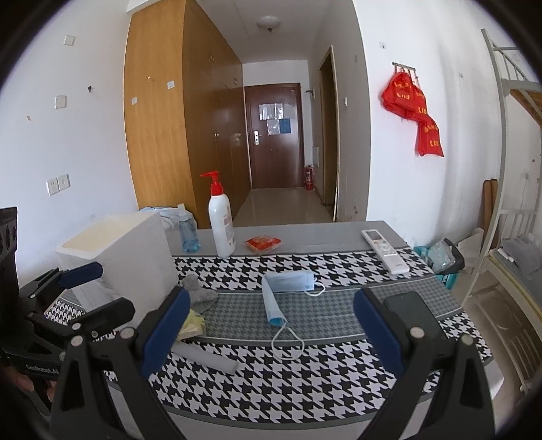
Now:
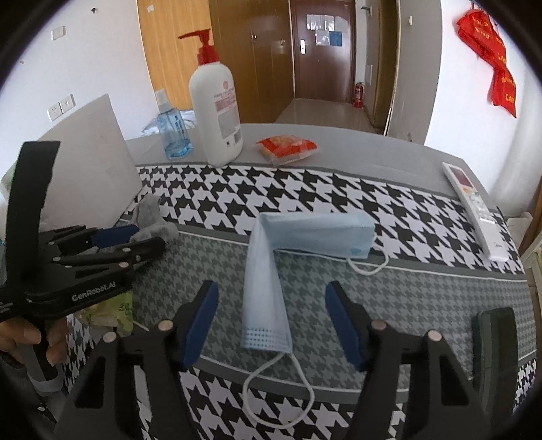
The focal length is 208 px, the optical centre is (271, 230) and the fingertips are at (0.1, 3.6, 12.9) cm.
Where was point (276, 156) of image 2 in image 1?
[259, 249]
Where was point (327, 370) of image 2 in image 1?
[306, 332]
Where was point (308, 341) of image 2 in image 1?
[294, 324]
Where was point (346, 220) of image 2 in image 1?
[299, 273]
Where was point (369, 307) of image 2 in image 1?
[318, 307]
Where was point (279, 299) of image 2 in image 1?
[279, 309]
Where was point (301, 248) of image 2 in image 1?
[282, 290]
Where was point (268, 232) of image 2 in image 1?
[268, 282]
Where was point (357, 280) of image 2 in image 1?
[311, 298]
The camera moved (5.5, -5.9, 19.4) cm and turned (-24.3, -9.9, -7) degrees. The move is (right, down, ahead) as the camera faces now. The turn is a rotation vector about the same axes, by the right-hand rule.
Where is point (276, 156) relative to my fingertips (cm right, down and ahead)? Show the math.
In image 1: (259, 249)
Lens distortion: small
Corrected for the turn = (259, 249) rotated by (24.3, 9.9, 7) degrees = (299, 159)
Parallax in x = 299 − 276 = 23 px
Pixels from centre = 299 − 271 = 28 px
Depth = (focal length × move right − pixels from centre × move ahead) ÷ parallax = (208 × 5.5 − 28 × 19.4) ÷ 23 = (1144 − 543.2) ÷ 23 = 600.8 ÷ 23 = 26.1 cm
Right of the camera ≈ 0.7 cm
Down from the camera ≈ -9.7 cm
Offset = (right, down, depth) − fingertips = (0.7, -9.7, 26.1) − (0.1, 3.6, 12.9) = (0.6, -13.3, 13.2) cm
Is that point where the fingertips would close? no
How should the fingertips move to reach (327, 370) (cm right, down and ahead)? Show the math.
In image 1: (306, 332)
Lens distortion: too large to triangulate
Estimated depth ≈ 11.2 cm
Right of the camera ≈ 3.7 cm
Down from the camera ≈ 9.3 cm
Offset = (right, down, depth) − fingertips = (3.7, 9.3, 11.2) − (0.1, 3.6, 12.9) = (3.6, 5.7, -1.7) cm
Is that point where the fingertips would close? no
